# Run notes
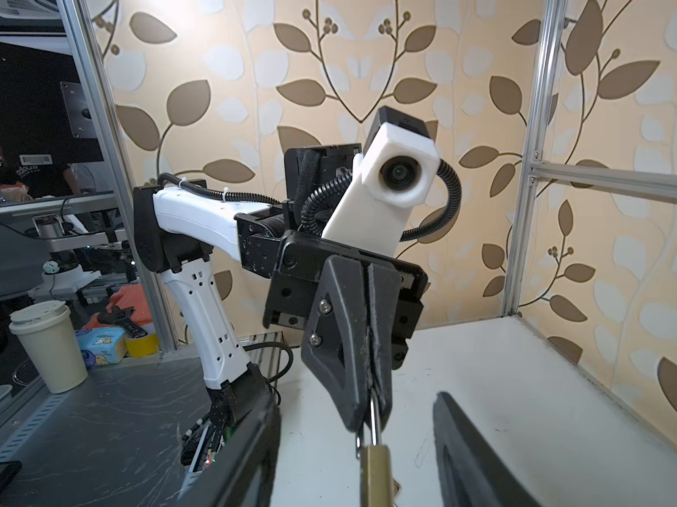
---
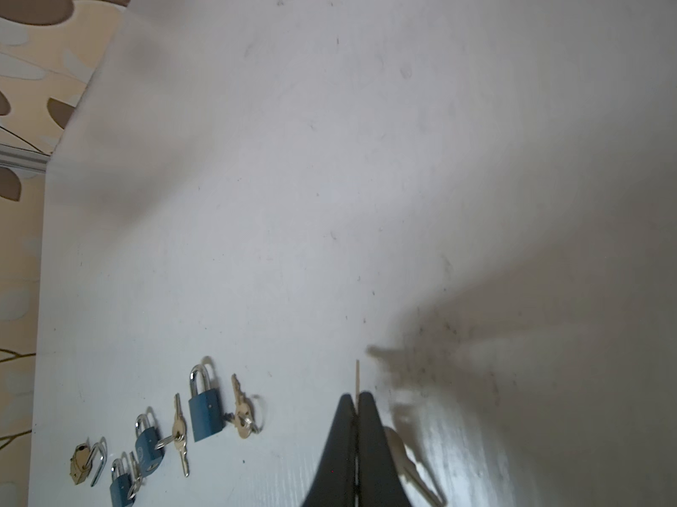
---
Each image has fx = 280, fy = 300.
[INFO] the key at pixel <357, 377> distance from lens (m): 0.126
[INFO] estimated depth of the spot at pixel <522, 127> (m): 0.089
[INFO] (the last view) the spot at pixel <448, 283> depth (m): 0.103
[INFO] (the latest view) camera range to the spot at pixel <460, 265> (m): 0.100
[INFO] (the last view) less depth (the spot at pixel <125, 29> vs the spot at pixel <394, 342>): spot at pixel <394, 342>
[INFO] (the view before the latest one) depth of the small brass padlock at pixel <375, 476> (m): 0.092
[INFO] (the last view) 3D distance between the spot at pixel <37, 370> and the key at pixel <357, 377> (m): 0.757
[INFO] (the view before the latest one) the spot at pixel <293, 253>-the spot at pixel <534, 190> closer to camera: spot at pixel <293, 253>
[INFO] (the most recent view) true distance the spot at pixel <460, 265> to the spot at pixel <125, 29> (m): 0.494
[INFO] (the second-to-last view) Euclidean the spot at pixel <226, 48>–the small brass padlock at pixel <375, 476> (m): 0.760
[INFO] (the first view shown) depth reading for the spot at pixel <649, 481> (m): 0.425
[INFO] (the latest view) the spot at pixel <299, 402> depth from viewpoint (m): 0.148
